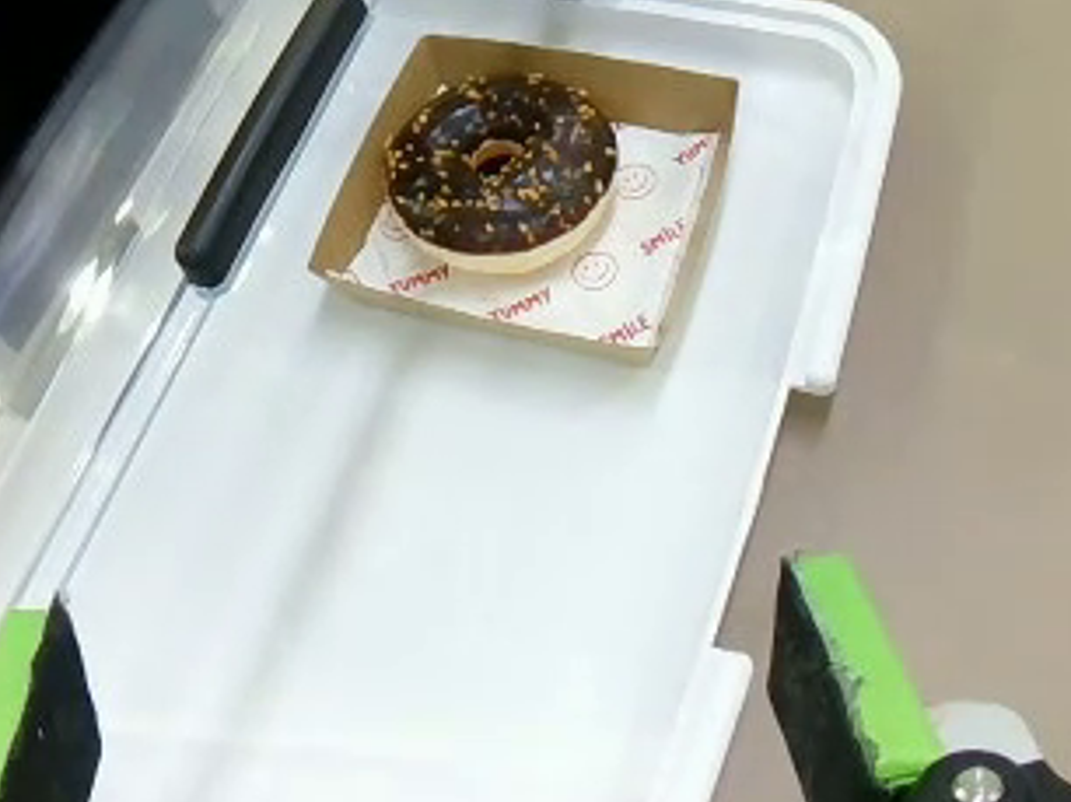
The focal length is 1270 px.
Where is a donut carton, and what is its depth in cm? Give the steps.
Pixel: (603, 295)
Endpoints: (359, 149), (711, 228)
Apparent size = √((711 − 359)² + (228 − 149)²) = 361 px
True size ≈ 14.8 cm
Depth = focal length × true size ÷ apparent size = 1270 × 14.8 ÷ 361 = 52.1 cm
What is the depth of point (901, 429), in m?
0.43
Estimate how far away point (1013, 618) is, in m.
0.38
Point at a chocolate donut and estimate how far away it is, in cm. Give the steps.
Pixel: (495, 173)
Endpoints: (386, 173), (614, 173)
Apparent size = 614 − 386 = 228 px
True size ≈ 9.0 cm
Depth = focal length × true size ÷ apparent size = 1270 × 9.0 ÷ 228 = 50.1 cm
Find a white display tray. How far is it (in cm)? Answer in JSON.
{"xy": [393, 565], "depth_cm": 44.0}
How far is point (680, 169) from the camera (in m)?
0.50
